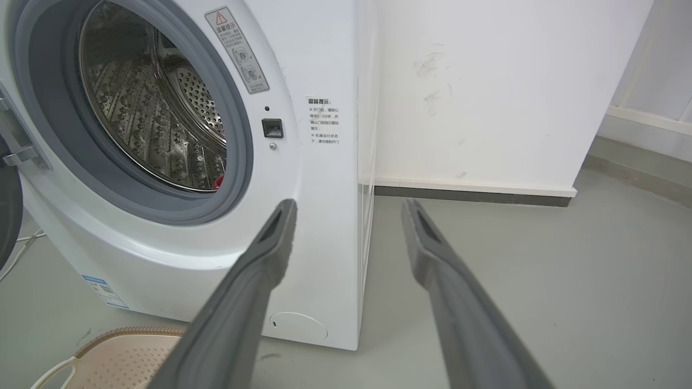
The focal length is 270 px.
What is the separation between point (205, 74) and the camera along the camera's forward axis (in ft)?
0.91

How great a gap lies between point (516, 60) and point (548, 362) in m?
0.73

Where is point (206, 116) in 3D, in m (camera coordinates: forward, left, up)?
(0.751, 0.391, 0.213)

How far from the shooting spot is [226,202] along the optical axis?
0.38 m

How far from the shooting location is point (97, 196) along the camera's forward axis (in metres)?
0.43

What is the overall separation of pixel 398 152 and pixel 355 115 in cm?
68.1

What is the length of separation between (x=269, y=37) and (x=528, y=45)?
75.2cm

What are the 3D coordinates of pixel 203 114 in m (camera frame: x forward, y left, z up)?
(0.750, 0.402, 0.219)

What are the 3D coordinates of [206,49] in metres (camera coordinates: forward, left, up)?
(0.268, 0.141, 0.146)

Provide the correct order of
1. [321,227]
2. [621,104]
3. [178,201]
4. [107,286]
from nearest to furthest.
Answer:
[321,227], [178,201], [107,286], [621,104]

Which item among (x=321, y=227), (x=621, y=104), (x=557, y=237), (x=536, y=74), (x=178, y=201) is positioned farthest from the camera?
(x=621, y=104)

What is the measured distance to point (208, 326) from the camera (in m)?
0.06

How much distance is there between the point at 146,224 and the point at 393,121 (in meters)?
0.71

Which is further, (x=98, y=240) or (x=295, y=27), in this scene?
(x=98, y=240)

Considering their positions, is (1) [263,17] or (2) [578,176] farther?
(2) [578,176]

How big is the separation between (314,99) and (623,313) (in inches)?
33.55

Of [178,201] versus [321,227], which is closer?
[321,227]

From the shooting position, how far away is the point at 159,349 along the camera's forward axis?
1.520 ft

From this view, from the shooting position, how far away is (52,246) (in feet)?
2.72

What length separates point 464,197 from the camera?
96.1 cm

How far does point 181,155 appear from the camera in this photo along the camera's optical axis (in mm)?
690

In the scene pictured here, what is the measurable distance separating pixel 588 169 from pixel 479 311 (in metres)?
1.46

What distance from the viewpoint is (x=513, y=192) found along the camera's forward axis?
906 mm
